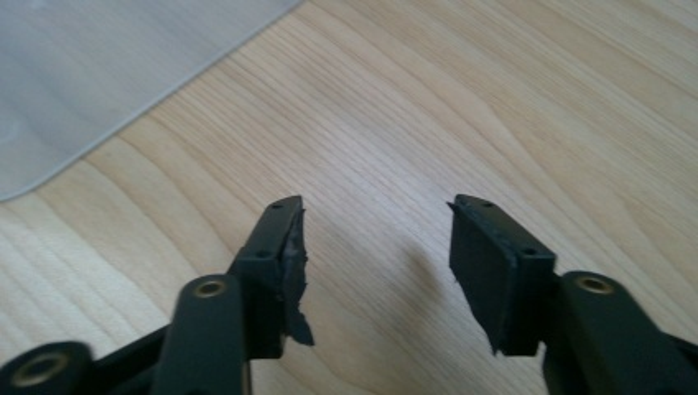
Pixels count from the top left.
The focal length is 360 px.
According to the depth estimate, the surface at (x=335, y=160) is 13.3 cm from the camera.
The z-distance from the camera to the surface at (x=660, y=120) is 14.5 cm.
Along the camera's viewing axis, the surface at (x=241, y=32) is 15.2 cm out.
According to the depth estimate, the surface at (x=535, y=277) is 6.7 cm from the camera.
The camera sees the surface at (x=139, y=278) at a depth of 11.4 cm.
